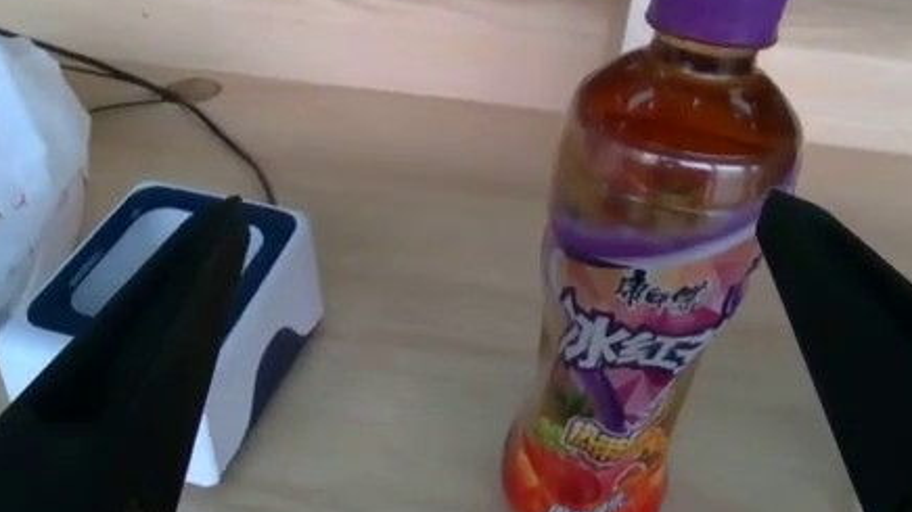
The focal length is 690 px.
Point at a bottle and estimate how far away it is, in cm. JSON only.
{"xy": [680, 143], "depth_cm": 16.1}
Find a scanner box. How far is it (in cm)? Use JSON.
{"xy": [277, 320], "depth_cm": 31.1}
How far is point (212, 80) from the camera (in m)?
0.60
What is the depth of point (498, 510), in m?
0.29
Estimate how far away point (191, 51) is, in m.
0.61
